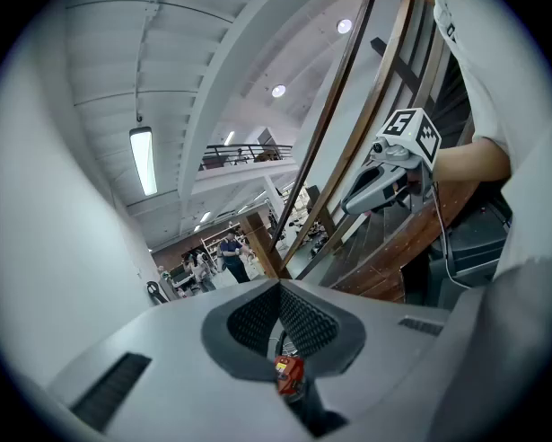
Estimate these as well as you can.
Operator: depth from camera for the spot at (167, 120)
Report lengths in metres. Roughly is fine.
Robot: 1.00 m
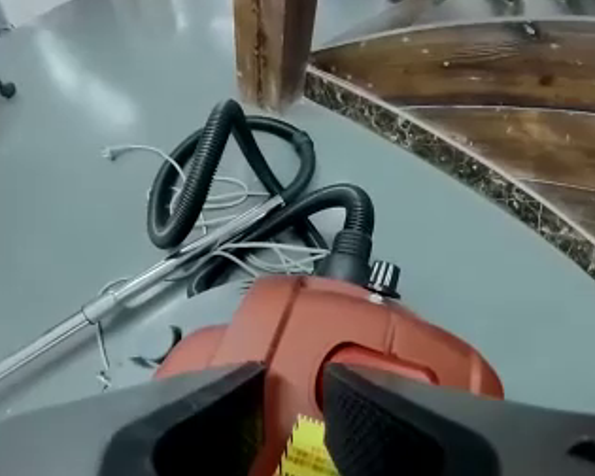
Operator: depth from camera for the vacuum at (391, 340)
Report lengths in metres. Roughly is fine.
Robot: 0.12 m
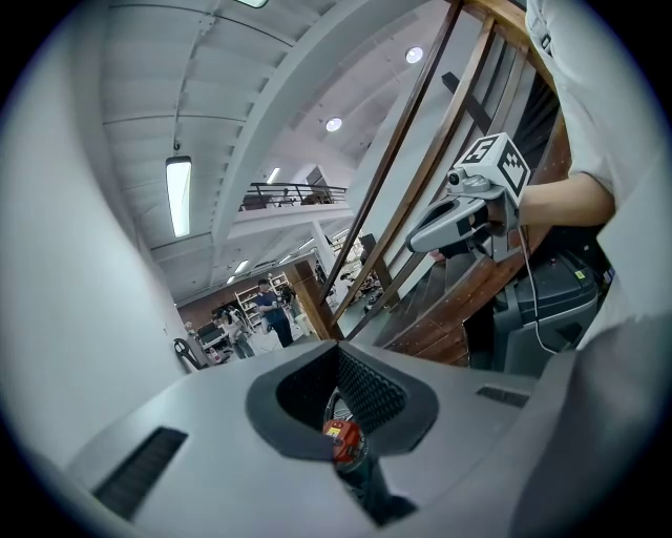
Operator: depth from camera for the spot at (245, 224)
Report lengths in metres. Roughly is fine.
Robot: 2.86 m
